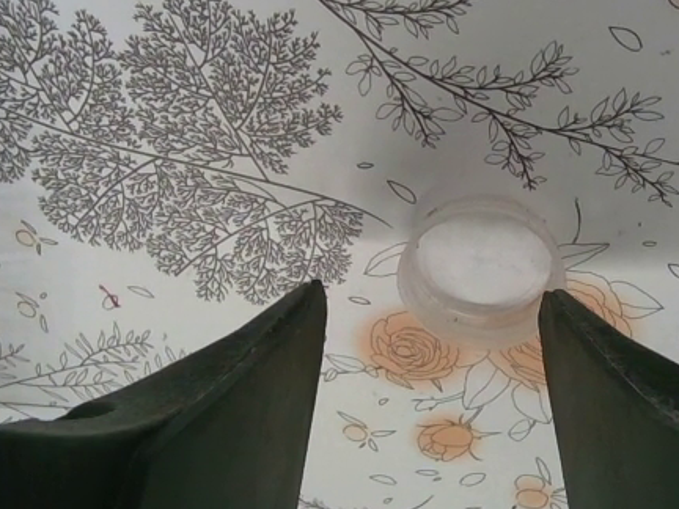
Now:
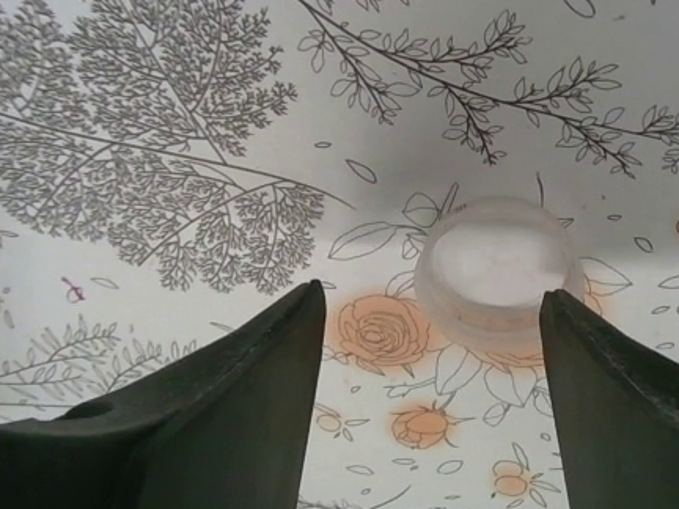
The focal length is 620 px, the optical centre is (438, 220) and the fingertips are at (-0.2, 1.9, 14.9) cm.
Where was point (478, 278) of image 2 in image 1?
[508, 295]
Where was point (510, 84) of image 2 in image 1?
[553, 112]
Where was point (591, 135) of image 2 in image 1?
[631, 164]
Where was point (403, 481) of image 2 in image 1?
[425, 491]
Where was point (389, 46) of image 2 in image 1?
[436, 72]
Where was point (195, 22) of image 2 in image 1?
[245, 44]
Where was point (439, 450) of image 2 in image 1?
[463, 462]
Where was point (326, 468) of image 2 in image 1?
[349, 477]
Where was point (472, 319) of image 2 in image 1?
[496, 334]
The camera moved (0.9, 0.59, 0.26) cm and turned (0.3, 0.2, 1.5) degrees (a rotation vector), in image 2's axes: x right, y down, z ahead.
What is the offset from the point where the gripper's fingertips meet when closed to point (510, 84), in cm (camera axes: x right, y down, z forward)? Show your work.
Match in image 1: (553, 112)
Lens distortion: small
With the camera's turn undone = (553, 112) rotated by (-0.3, -0.2, -1.5) degrees = (548, 112)
Shift in x = 548 - 510 = 38 px
Pixels from centre = 548 - 438 = 110 px
Depth = (focal length * move right - pixels from centre * move ahead) / shift = (620 * 0.9 - 110 * 0.26) / 38 = (558 - 28.6) / 38 = 529.4 / 38 = 13.9 cm
Right of the camera = (x - centre x) * depth / focal length = (510 - 438) * 13.9 / 620 = 1.6 cm
Down from the camera = (y - centre y) * depth / focal length = (84 - 220) * 13.9 / 620 = -3.0 cm
Offset = (right, down, depth) - fingertips = (1.6, -3.0, 13.9) - (-0.2, 1.9, 14.9) = (1.8, -4.9, -1.0) cm
If I closed now, would that point be between the fingertips? no
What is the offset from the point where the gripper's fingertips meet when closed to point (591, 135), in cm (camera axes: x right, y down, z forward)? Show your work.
Match in image 1: (631, 164)
Lens distortion: small
With the camera's turn undone = (631, 164) rotated by (-0.3, -0.2, -1.5) degrees = (627, 162)
Shift in x = 627 - 591 = 36 px
Pixels from centre = 627 - 438 = 189 px
Depth = (focal length * move right - pixels from centre * move ahead) / shift = (620 * 0.9 - 189 * 0.26) / 36 = (558 - 49.14) / 36 = 508.86 / 36 = 14.1 cm
Right of the camera = (x - centre x) * depth / focal length = (591 - 438) * 14.1 / 620 = 3.5 cm
Down from the camera = (y - centre y) * depth / focal length = (135 - 220) * 14.1 / 620 = -1.9 cm
Offset = (right, down, depth) - fingertips = (3.5, -1.9, 14.1) - (-0.2, 1.9, 14.9) = (3.7, -3.8, -0.8) cm
If I closed now, would that point be between the fingertips? no
